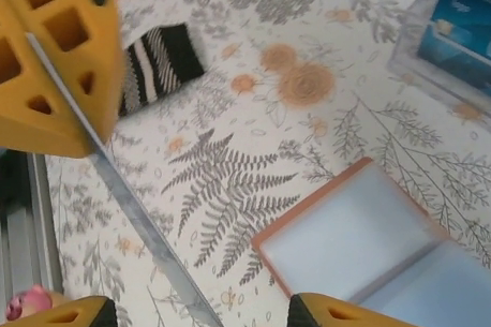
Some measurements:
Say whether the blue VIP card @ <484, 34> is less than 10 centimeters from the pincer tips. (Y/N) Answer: N
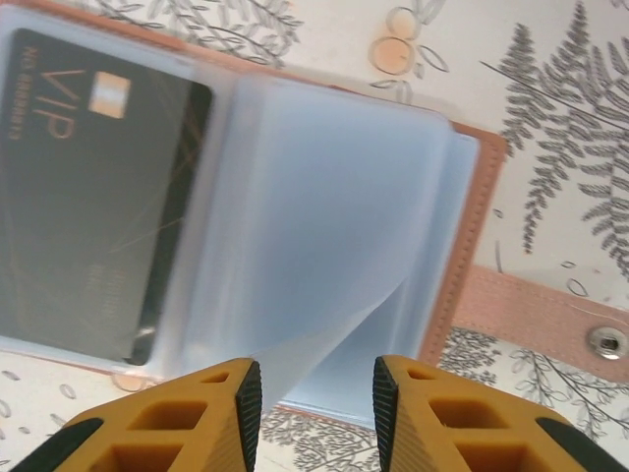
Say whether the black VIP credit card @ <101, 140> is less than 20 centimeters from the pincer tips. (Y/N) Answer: Y
